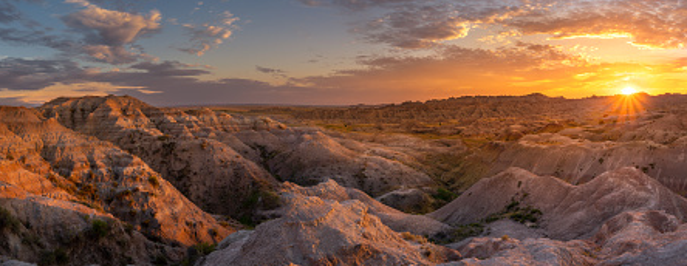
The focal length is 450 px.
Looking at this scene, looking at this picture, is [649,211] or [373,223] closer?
[373,223]

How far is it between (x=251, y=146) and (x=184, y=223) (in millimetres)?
38092

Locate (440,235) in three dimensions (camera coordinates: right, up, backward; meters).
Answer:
(7.10, -7.47, -31.88)

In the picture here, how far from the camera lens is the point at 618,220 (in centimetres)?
2442

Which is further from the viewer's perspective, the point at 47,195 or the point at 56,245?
the point at 47,195

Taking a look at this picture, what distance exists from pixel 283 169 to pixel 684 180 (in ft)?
151

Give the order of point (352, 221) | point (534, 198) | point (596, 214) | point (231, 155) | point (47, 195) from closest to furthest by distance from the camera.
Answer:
1. point (352, 221)
2. point (47, 195)
3. point (596, 214)
4. point (534, 198)
5. point (231, 155)

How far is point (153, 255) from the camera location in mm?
23432

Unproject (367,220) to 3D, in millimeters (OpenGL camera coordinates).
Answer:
(1163, -3970, -20286)

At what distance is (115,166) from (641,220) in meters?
31.7

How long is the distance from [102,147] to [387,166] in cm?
3739

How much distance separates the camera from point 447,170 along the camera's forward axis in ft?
228

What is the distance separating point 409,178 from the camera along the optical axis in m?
58.8

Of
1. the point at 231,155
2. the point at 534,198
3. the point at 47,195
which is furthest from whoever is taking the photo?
the point at 231,155

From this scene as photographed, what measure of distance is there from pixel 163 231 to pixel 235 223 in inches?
333

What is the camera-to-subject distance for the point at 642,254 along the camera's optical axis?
1614 centimetres

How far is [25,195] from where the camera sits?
72.7 ft

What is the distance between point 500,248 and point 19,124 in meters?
30.6

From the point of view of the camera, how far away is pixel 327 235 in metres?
17.1

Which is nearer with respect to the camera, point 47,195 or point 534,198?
point 47,195

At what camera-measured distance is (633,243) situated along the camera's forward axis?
18433 mm

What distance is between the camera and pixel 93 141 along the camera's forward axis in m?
31.9

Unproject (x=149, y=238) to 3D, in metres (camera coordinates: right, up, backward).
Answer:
(-10.62, -5.87, -26.04)
